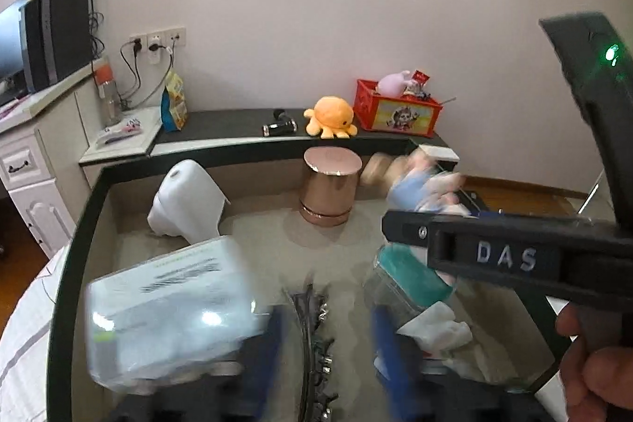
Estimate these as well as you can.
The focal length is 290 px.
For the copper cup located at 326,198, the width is 0.039 m.
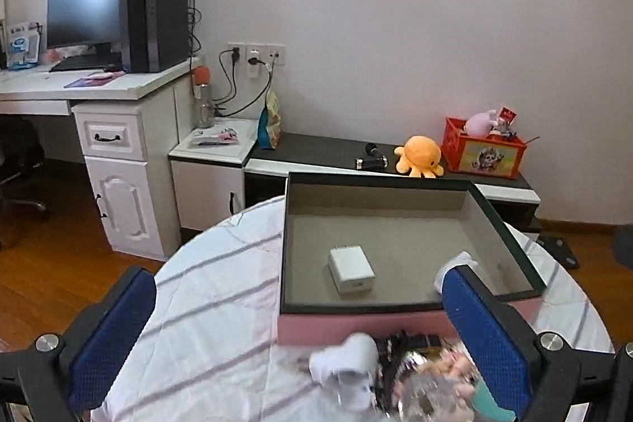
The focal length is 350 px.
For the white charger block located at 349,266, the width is 0.044 m.
